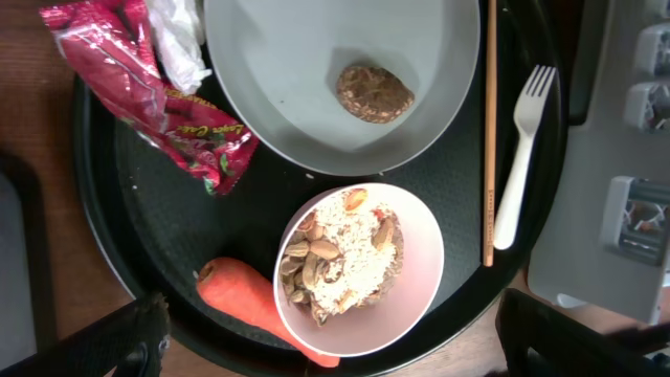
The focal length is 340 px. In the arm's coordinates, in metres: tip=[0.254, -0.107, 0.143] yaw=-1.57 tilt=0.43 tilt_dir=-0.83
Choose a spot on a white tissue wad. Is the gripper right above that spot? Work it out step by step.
White tissue wad: at (182, 72)
Spot straight below the gripper: (265, 199)
Offset right in the image: about -0.044 m
Offset up in the image: about 0.076 m
Image right, in the arm's axes = (cos(yaw), sin(yaw)) = (cos(-1.57), sin(-1.57)) = (0.001, -1.000)
Image up, in the arm's axes = (-sin(yaw), cos(yaw)) = (1.000, 0.001)
Move = offset right * image right + offset up * image up = -0.044 * (0.001, -1.000) + 0.076 * (1.000, 0.001) = (0.076, 0.044) m
Goal = tip + move = (0.254, -0.107) + (0.076, 0.044) = (0.330, -0.063) m
Length of the move = sqrt(0.076^2 + 0.044^2) = 0.088 m
Lined up (within 0.02 m)? 0.088 >= 0.02, so no
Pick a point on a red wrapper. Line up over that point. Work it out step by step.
Red wrapper: at (98, 29)
Spot straight below the gripper: (265, 199)
Offset right in the image: about -0.079 m
Offset up in the image: about 0.094 m
Image right, in the arm's axes = (cos(yaw), sin(yaw)) = (cos(-1.57), sin(-1.57)) = (0.001, -1.000)
Image up, in the arm's axes = (-sin(yaw), cos(yaw)) = (1.000, 0.001)
Move = offset right * image right + offset up * image up = -0.079 * (0.001, -1.000) + 0.094 * (1.000, 0.001) = (0.094, 0.079) m
Goal = tip + move = (0.254, -0.107) + (0.094, 0.079) = (0.348, -0.028) m
Length of the move = sqrt(0.094^2 + 0.079^2) = 0.123 m
Lined up before the move (within 0.02 m)? 0.123 >= 0.02, so no
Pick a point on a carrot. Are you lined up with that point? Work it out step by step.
Carrot: at (233, 288)
Spot straight below the gripper: (265, 199)
Offset right in the image: about -0.025 m
Offset up in the image: about -0.047 m
Image right, in the arm's axes = (cos(yaw), sin(yaw)) = (cos(-1.57), sin(-1.57)) = (0.001, -1.000)
Image up, in the arm's axes = (-sin(yaw), cos(yaw)) = (1.000, 0.001)
Move = offset right * image right + offset up * image up = -0.025 * (0.001, -1.000) + (-0.047) * (1.000, 0.001) = (-0.047, 0.025) m
Goal = tip + move = (0.254, -0.107) + (-0.047, 0.025) = (0.207, -0.082) m
Length of the move = sqrt((-0.047)^2 + 0.025^2) = 0.053 m
Lined up (within 0.02 m)? 0.053 >= 0.02, so no
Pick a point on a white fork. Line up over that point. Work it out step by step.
White fork: at (529, 109)
Spot straight below the gripper: (265, 199)
Offset right in the image: about 0.224 m
Offset up in the image: about 0.068 m
Image right, in the arm's axes = (cos(yaw), sin(yaw)) = (cos(-1.57), sin(-1.57)) = (0.001, -1.000)
Image up, in the arm's axes = (-sin(yaw), cos(yaw)) = (1.000, 0.001)
Move = offset right * image right + offset up * image up = 0.224 * (0.001, -1.000) + 0.068 * (1.000, 0.001) = (0.068, -0.224) m
Goal = tip + move = (0.254, -0.107) + (0.068, -0.224) = (0.322, -0.331) m
Length of the move = sqrt(0.068^2 + (-0.224)^2) = 0.234 m
Lined up before the move (within 0.02 m)? 0.234 >= 0.02, so no
